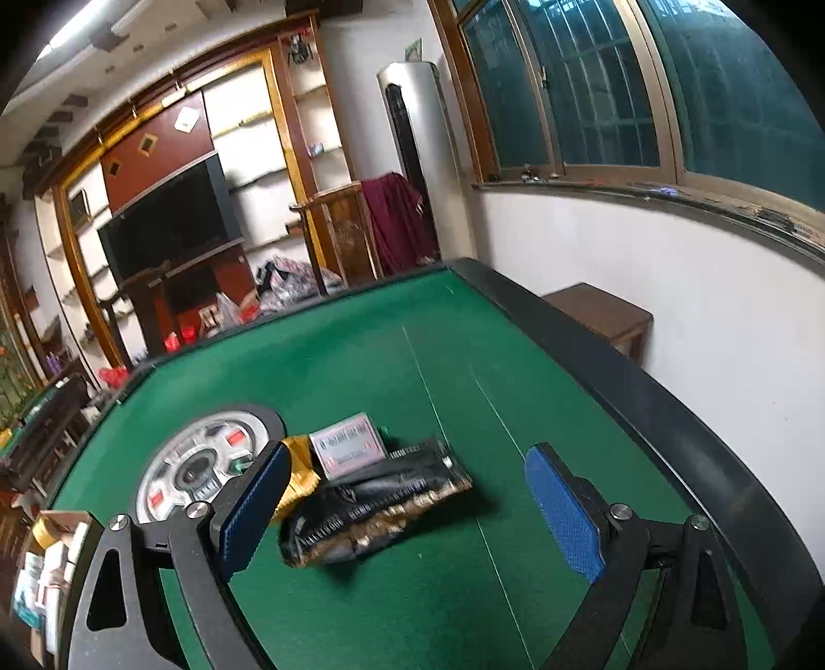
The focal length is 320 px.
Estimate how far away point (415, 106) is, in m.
1.409
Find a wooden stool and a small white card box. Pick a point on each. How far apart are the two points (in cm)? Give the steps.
Wooden stool: pixel (598, 315), depth ≈ 90.8 cm
Small white card box: pixel (348, 446), depth ≈ 22.5 cm
Gap across the image ≈ 70.4 cm
Depth gap = 90.8 − 22.5 = 68.3 cm
Total distance = √(gap across the image² + depth gap²) = √(70.4² + 68.3²) = 98.1 cm
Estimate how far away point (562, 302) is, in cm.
103.9
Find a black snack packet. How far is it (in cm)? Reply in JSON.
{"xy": [377, 505], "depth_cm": 18.5}
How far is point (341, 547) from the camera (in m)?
0.174
